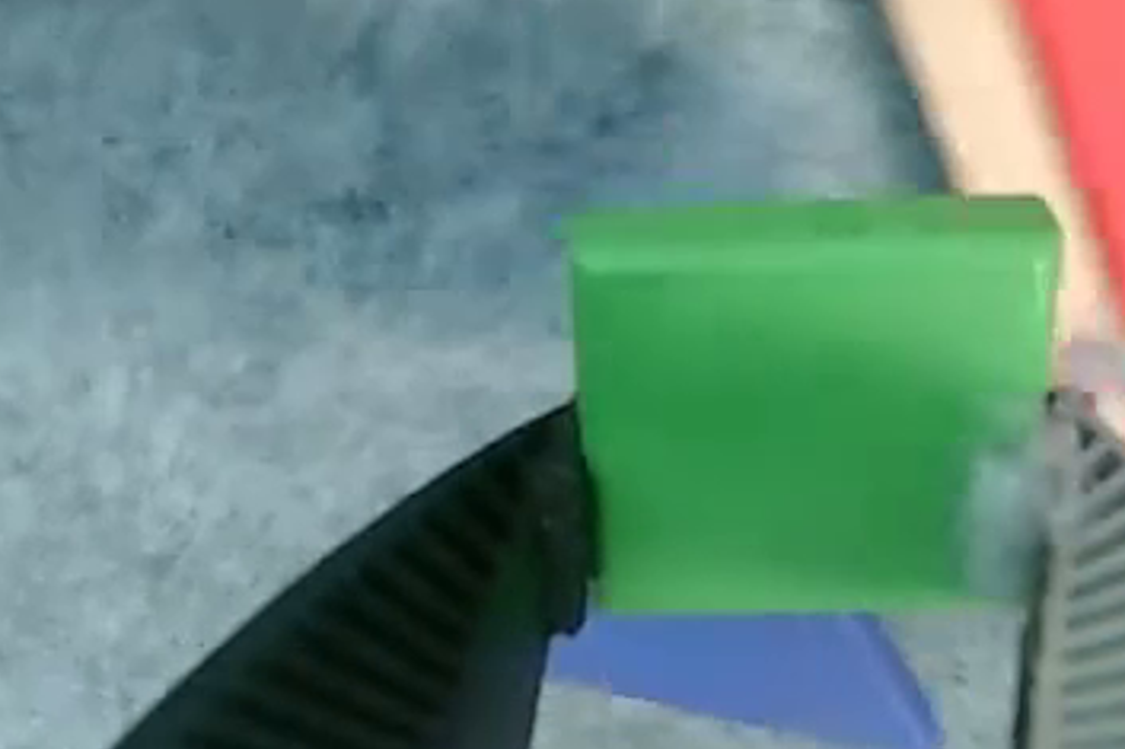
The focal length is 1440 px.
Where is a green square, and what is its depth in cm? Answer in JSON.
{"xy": [801, 374], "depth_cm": 11.4}
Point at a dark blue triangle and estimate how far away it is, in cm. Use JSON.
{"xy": [823, 677], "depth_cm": 16.5}
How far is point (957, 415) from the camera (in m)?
0.115
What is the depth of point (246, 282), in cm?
15.4
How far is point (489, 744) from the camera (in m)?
0.099
